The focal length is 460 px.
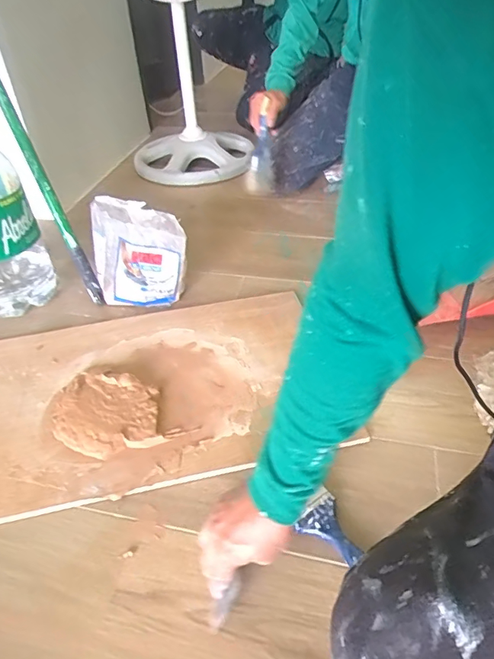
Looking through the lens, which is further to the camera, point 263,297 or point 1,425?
point 263,297

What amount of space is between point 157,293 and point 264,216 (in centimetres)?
45.9

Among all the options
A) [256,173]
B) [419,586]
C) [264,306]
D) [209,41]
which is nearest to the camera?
[419,586]

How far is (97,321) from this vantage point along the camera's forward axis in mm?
986

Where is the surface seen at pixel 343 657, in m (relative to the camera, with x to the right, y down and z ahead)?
(0.056, 0.189, 0.267)

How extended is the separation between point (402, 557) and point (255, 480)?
219 mm

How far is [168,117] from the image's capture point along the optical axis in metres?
1.89

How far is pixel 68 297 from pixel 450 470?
33.93 inches

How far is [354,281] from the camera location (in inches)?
12.30

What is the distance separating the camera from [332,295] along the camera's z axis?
0.36 meters

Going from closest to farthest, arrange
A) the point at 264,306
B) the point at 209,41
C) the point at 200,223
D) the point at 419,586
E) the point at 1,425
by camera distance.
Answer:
the point at 419,586, the point at 1,425, the point at 264,306, the point at 200,223, the point at 209,41

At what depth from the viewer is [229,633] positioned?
0.53 metres

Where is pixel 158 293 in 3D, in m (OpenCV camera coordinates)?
(-0.188, -0.077, 0.981)

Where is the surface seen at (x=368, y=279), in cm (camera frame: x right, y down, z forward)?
(7.7, -3.2, 29.4)

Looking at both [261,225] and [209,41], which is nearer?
[261,225]

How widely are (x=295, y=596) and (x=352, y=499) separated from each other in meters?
0.15

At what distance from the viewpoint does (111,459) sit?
70.6 cm

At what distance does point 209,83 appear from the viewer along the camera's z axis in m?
2.35

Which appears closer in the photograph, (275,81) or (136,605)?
(136,605)

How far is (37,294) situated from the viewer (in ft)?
3.46

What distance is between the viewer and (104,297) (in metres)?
1.03

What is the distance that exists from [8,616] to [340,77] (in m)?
1.36

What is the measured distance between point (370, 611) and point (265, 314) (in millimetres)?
712
